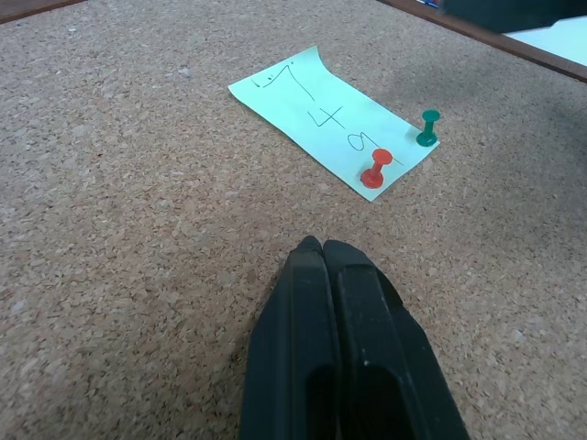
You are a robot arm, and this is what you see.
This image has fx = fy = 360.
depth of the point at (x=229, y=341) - 0.089 m
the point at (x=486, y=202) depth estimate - 0.134 m
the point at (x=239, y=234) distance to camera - 0.108 m
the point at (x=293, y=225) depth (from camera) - 0.113 m
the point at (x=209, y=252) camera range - 0.103 m
